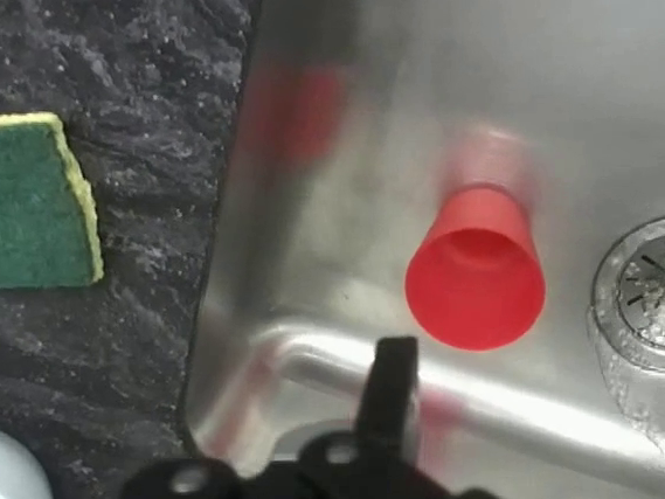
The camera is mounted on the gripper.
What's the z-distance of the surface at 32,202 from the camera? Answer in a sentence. From the viewpoint of this photo, the surface at 32,202 is 41.1 cm away.
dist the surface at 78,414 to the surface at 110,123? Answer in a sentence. From the surface at 78,414 to the surface at 110,123 it is 16.7 cm.
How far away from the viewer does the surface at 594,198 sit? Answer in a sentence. The range from the camera to the surface at 594,198 is 51.4 cm.
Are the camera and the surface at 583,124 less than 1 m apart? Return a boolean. True
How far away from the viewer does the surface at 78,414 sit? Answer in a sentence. From the viewpoint of this photo, the surface at 78,414 is 48.3 cm away.
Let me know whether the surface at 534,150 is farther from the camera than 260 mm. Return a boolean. True
